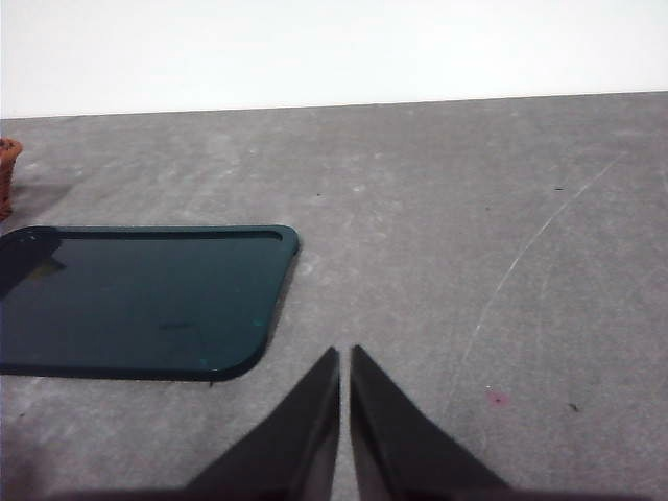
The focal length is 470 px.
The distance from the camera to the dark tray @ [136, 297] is 34 cm.
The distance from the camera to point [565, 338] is 28 cm.
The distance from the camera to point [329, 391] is 10 cm.
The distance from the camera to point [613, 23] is 59 cm.
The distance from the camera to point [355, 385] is 10 cm.
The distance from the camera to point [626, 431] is 23 cm.
